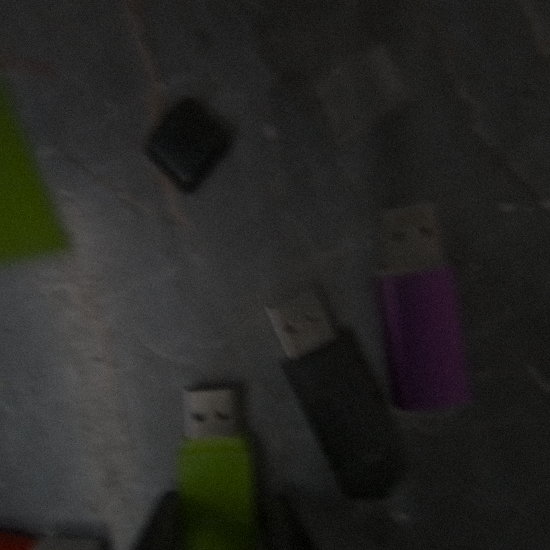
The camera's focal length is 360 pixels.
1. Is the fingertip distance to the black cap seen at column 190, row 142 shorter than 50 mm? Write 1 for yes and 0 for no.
0
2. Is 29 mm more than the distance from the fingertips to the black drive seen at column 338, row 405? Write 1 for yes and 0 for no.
0
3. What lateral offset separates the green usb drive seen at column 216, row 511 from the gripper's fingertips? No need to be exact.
The left/right displacement of the green usb drive seen at column 216, row 511 relative to the tool tip is 3 mm to the left.
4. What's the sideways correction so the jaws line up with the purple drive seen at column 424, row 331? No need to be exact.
The lateral offset of the purple drive seen at column 424, row 331 from the gripper fingertips is 46 mm to the right.
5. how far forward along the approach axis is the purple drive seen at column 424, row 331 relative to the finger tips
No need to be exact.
The remaining forward travel before the fingers are even with the purple drive seen at column 424, row 331 is 10 mm.
